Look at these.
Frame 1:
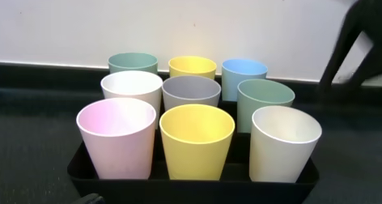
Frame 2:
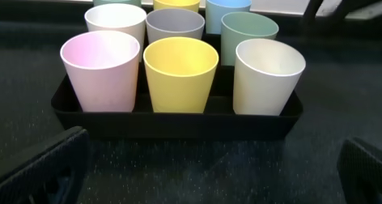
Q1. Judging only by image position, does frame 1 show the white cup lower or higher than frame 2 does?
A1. lower

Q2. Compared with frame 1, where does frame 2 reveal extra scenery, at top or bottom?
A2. bottom

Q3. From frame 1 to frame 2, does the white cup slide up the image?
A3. yes

